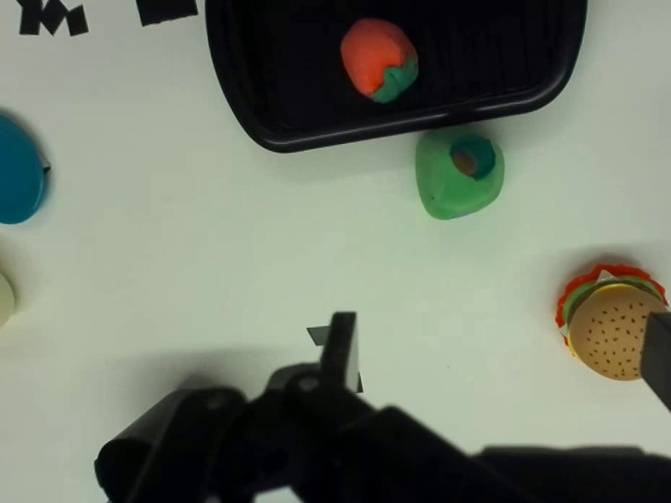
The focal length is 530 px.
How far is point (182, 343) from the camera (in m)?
0.49
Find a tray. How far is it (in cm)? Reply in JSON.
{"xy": [502, 58], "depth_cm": 36.8}
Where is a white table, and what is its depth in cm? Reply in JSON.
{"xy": [248, 238], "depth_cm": 44.7}
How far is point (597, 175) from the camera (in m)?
0.38
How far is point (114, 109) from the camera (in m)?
0.44
